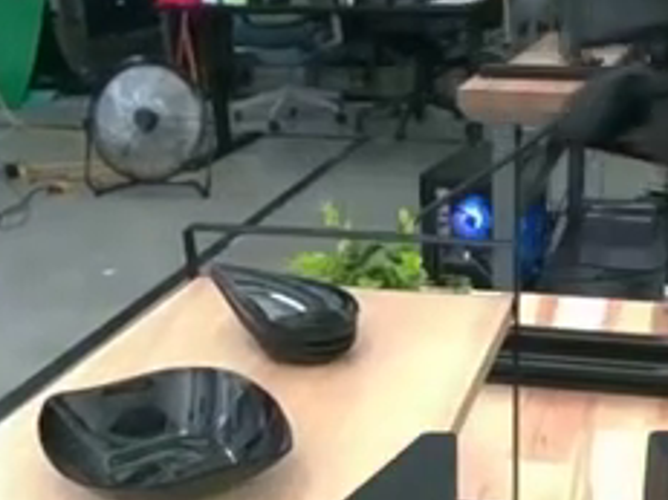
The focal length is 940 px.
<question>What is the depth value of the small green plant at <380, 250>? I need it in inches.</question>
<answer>23.7 in</answer>
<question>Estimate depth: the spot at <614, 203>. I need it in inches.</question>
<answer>125.4 in</answer>
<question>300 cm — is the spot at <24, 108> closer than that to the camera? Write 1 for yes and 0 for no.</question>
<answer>0</answer>
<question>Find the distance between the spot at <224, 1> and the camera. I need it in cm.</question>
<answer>429.1 cm</answer>
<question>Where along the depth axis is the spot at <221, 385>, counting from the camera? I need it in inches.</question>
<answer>15.6 in</answer>
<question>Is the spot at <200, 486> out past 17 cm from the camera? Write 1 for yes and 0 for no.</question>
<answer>1</answer>
